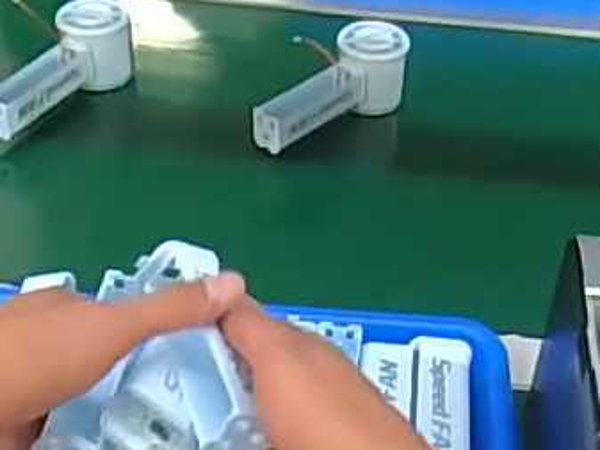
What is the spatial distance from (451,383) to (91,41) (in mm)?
428

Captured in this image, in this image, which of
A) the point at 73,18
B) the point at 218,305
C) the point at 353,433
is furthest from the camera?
the point at 73,18

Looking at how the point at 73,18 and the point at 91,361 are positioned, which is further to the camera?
the point at 73,18

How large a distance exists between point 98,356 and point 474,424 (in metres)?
0.231

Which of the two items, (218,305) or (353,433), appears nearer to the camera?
(353,433)

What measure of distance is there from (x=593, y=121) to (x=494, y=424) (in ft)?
1.892

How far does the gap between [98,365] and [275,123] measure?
378 mm

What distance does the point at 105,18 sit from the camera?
0.815m

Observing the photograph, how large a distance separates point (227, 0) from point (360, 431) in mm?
694

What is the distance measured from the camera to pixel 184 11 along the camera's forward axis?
4.716 ft

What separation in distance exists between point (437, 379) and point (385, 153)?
0.315 meters

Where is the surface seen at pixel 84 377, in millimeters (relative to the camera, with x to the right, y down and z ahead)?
(-82, 59, 388)

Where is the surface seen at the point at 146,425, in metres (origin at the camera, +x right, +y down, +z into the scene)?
(-0.064, 0.084, 0.423)

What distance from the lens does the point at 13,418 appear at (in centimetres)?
36.6

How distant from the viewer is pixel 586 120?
3.371ft

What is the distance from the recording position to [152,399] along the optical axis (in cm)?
42.3

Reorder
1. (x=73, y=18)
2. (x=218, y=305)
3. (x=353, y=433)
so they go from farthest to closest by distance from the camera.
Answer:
(x=73, y=18)
(x=218, y=305)
(x=353, y=433)

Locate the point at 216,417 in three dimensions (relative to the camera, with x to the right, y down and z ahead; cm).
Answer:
(-3.4, 7.8, 40.9)

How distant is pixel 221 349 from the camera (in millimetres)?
424

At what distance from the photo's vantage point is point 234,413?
1.319 feet

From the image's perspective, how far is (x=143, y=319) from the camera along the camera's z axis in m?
0.401

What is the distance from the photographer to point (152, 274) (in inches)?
18.45
